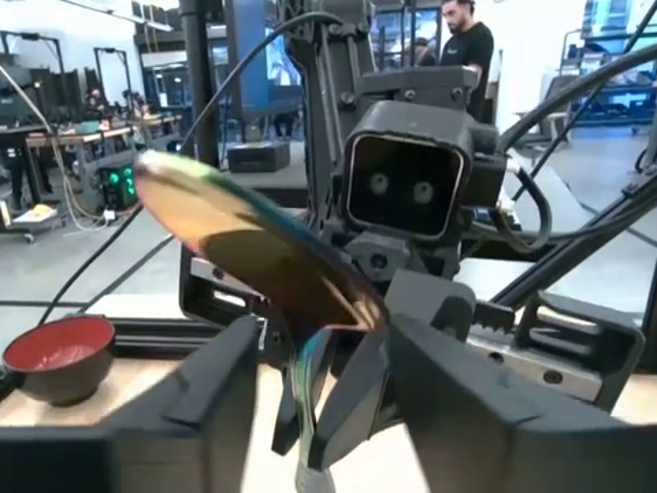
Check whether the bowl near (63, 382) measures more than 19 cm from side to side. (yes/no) No.
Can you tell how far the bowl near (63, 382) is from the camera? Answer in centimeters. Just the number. 45.0
